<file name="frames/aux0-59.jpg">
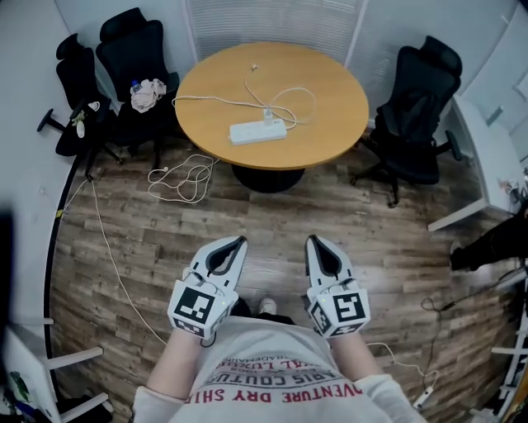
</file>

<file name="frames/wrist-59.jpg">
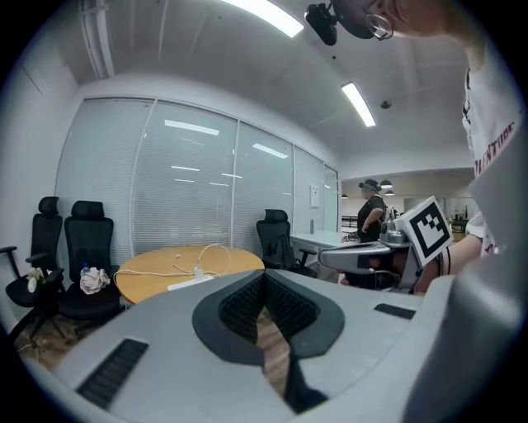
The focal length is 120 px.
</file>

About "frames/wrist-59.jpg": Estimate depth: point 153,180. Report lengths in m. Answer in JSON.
{"value_m": 0.98}
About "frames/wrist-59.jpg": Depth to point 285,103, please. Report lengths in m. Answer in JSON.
{"value_m": 2.01}
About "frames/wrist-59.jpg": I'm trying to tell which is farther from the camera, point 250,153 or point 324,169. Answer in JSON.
{"value": "point 324,169"}
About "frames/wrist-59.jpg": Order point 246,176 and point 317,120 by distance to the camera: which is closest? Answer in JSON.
{"value": "point 246,176"}
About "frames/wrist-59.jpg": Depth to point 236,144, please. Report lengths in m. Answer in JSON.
{"value_m": 1.48}
